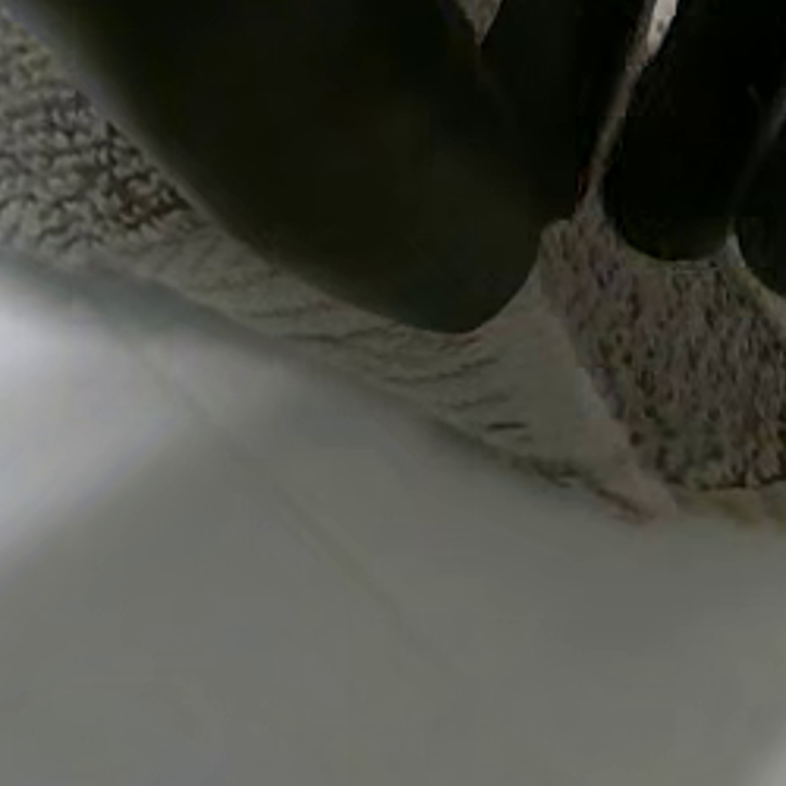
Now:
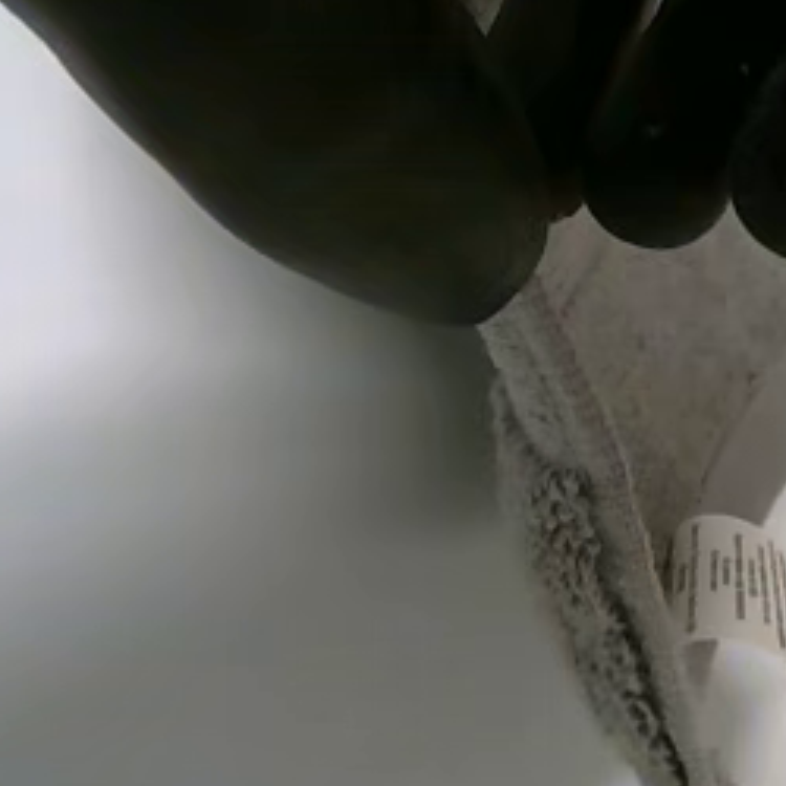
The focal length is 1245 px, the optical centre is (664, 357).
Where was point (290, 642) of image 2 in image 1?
out of view
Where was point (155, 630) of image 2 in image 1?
out of view
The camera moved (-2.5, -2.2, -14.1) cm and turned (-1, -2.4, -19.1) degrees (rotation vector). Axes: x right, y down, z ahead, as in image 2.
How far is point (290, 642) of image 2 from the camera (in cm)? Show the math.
Match in image 1: out of view, so can't triangulate
Estimated depth ≈ 20.6 cm
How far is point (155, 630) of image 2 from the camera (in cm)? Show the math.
Match in image 1: out of view, so can't triangulate
Estimated depth ≈ 19.5 cm
